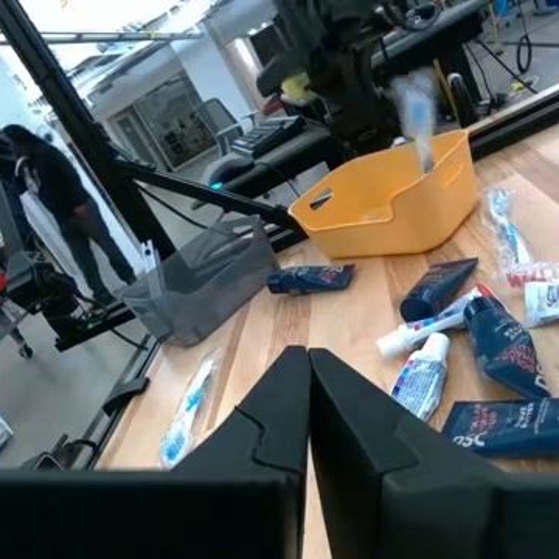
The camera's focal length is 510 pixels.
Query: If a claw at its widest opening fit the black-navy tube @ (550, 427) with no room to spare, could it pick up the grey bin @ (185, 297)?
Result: no
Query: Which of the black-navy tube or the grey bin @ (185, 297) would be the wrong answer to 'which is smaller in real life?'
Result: the grey bin
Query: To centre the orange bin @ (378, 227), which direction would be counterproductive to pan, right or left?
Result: left
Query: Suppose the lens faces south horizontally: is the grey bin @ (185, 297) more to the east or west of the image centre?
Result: east
